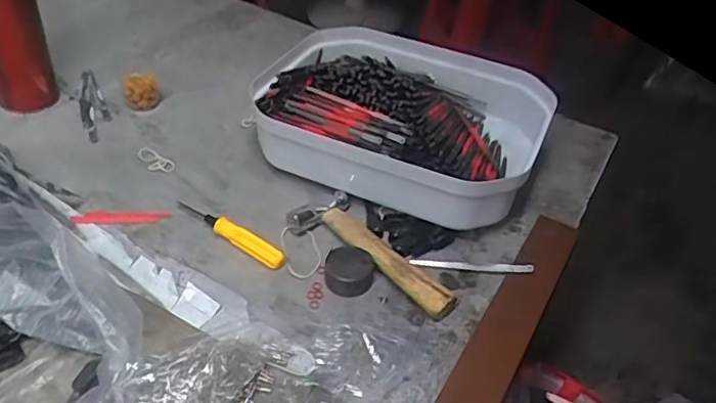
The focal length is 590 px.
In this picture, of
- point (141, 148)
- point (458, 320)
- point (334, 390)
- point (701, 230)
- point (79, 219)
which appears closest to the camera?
point (334, 390)

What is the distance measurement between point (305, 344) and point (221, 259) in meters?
0.113

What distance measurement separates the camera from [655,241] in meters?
1.437

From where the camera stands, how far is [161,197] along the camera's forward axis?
54.6 centimetres

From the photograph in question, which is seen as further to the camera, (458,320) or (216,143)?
(216,143)

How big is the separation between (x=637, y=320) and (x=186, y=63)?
3.784ft

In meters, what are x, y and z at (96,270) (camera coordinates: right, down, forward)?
(-0.181, 0.048, 0.409)

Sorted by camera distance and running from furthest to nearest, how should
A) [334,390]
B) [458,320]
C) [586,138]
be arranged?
[586,138] > [458,320] > [334,390]

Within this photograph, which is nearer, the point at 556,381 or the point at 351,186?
the point at 351,186

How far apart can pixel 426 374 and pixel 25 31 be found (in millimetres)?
512

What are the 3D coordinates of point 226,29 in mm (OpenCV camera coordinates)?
(-190, -249, 855)

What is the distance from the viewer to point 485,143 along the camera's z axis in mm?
620

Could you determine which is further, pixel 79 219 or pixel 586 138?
pixel 586 138

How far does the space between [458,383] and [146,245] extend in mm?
277

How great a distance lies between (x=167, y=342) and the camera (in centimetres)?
42.4

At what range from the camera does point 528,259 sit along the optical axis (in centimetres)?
50.3

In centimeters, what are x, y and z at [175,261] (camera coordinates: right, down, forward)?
(-15.0, 4.9, 48.7)

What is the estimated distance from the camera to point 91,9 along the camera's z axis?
0.863m

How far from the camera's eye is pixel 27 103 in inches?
24.84

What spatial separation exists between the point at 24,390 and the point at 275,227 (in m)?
0.226

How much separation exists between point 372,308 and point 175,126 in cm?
31.5

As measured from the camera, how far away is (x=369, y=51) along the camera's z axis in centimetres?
71.6

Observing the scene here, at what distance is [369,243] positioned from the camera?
19.62 inches
